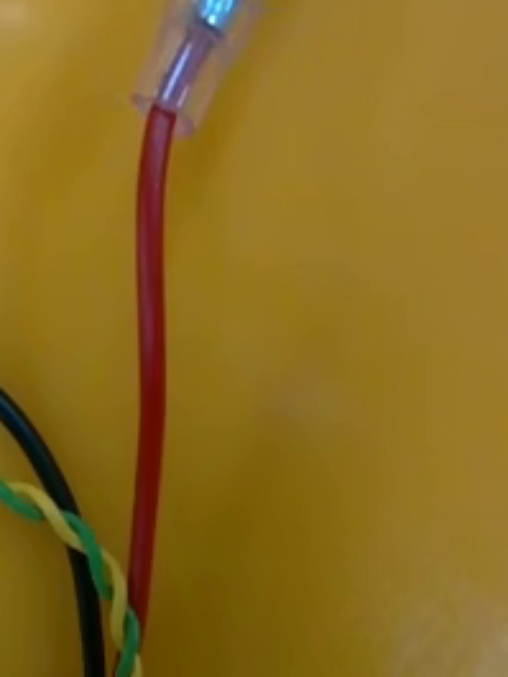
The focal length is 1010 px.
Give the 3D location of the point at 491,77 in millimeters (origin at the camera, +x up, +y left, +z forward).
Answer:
(20, -18, 82)

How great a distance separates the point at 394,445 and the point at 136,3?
41 millimetres

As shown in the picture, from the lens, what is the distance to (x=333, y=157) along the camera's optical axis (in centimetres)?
8.1

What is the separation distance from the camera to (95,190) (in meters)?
0.08

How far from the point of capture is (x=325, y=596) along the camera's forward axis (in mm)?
89

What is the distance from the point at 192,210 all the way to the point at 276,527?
0.03 meters

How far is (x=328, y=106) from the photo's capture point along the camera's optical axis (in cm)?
8.0

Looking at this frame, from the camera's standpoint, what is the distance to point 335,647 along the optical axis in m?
0.09

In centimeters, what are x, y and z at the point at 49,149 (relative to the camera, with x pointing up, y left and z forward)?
(1.4, 1.6, 7.7)

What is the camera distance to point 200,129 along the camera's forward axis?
79 mm

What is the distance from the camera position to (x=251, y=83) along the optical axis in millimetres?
79

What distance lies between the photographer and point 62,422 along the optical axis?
8.2 centimetres

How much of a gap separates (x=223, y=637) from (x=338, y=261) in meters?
0.03

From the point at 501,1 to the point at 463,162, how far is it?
1.2 centimetres

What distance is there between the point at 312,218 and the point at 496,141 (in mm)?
15

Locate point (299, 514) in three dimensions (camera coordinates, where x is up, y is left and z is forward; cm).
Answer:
(-1.5, -0.4, 8.7)

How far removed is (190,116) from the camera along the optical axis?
0.258 feet

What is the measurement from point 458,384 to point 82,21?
4.2 centimetres
